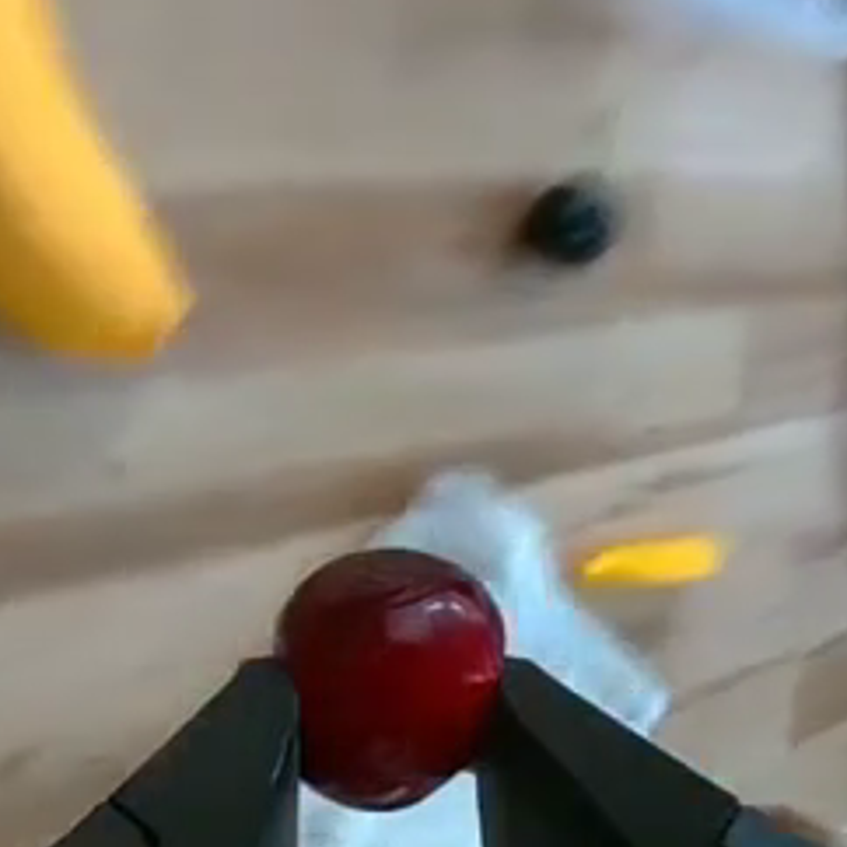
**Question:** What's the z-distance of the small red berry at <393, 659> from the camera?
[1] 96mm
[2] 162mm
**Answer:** 1

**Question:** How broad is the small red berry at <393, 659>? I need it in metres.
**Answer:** 0.018m

